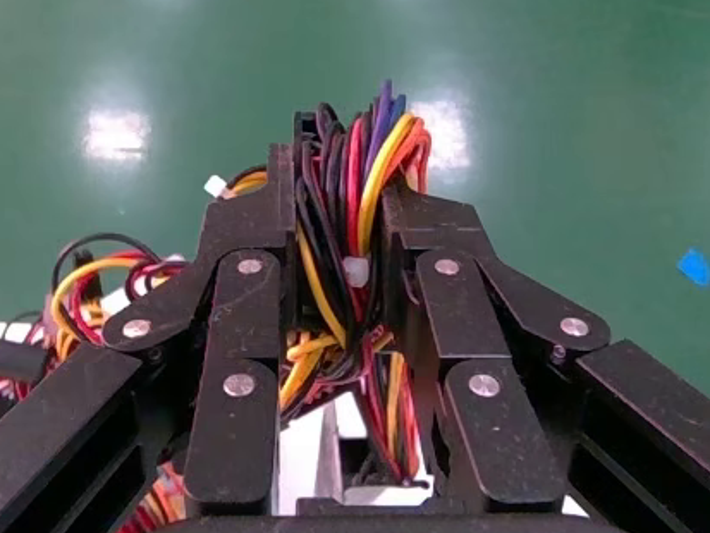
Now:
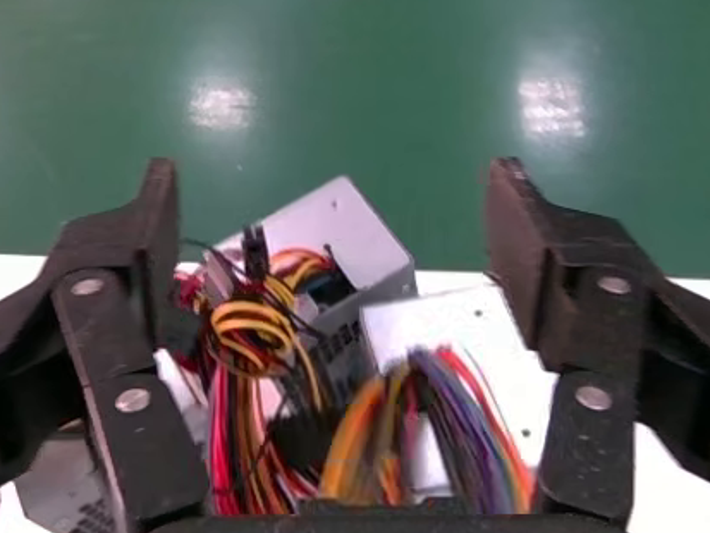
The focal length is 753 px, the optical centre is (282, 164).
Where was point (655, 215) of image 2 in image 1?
[517, 257]
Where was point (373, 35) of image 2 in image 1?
[260, 78]
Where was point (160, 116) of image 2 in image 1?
[44, 154]
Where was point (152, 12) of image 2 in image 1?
[39, 49]
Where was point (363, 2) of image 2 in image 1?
[251, 46]
